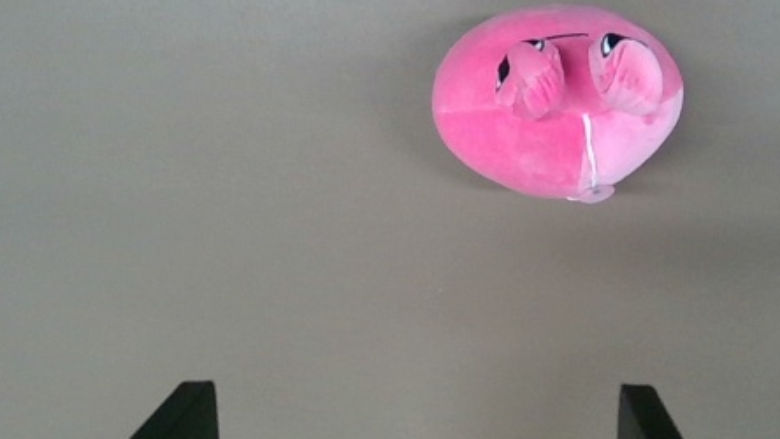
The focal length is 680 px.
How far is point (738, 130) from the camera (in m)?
0.595
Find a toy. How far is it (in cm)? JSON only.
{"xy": [554, 97], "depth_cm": 44.1}
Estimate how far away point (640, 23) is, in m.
0.584
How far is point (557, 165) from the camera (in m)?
0.485
